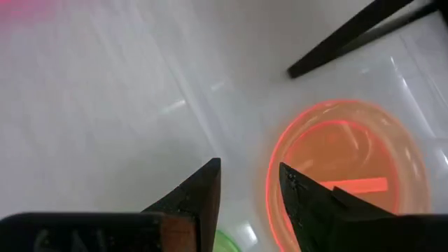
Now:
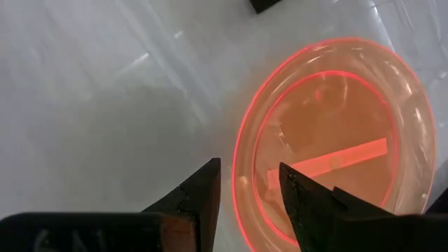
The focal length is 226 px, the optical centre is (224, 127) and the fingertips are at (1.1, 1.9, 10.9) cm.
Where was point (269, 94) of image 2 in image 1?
[294, 133]
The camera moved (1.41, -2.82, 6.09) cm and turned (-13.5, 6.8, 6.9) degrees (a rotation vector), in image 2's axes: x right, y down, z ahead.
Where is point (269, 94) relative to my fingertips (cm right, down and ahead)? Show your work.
In image 1: (294, 133)
Lens distortion: small
With the camera's turn undone = (294, 133) rotated by (13.5, -6.8, -6.9) degrees = (264, 73)
Parallax in y = 73 − 94 = -21 px
Pixels from centre = 73 − 127 = -54 px
Depth = (focal length × move down − pixels from centre × move ahead) ÷ parallax = (226 × (-2.82) − (-54) × 6.09) ÷ (-21) = (-637.32 − (-328.86)) ÷ (-21) = -308.46 ÷ (-21) = 14.7 cm
Right of the camera = (x − centre x) × depth ÷ focal length = (269 − 224) × 14.7 ÷ 226 = 2.9 cm
Down from the camera = (y − centre y) × depth ÷ focal length = (94 − 127) × 14.7 ÷ 226 = -2.1 cm
From the fingertips = (right, down, depth) − fingertips = (2.9, -2.1, 14.7) − (1.1, 1.9, 10.9) = (1.8, -4.0, 3.8) cm
If I closed now, would that point be between the fingertips? no
